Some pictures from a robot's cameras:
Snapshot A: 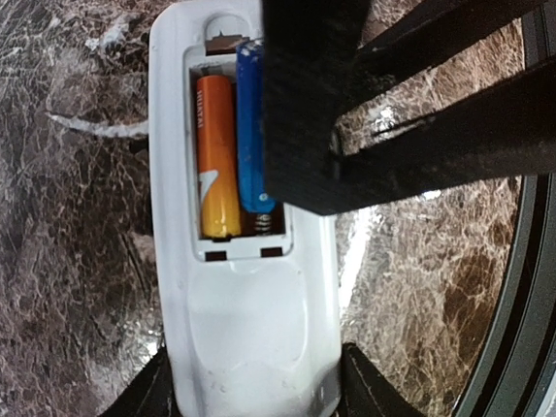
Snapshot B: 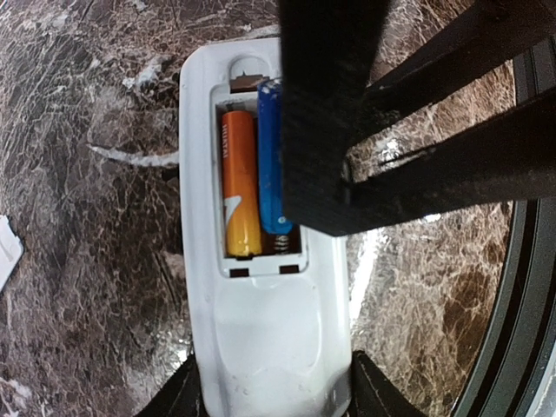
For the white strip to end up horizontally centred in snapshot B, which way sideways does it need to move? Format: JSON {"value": "right"}
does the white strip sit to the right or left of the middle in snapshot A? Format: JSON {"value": "left"}
